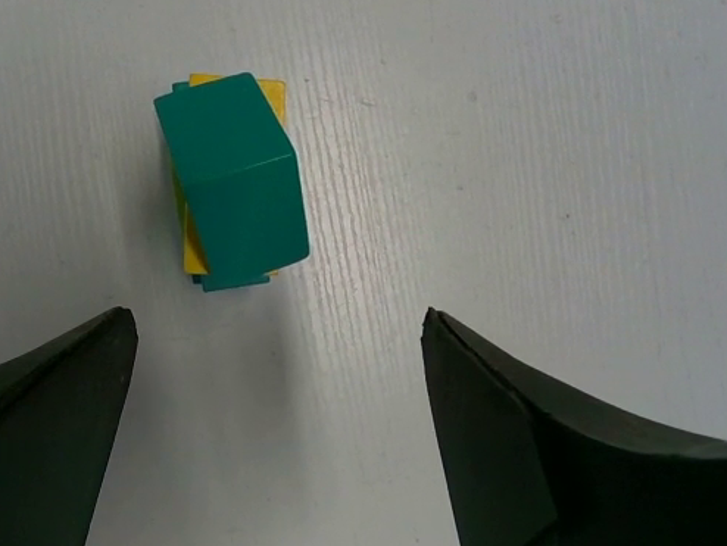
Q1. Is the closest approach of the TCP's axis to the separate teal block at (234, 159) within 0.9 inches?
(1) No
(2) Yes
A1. 1

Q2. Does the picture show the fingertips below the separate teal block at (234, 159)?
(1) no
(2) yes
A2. 2

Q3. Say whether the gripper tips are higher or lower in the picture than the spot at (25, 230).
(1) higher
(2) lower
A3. 2

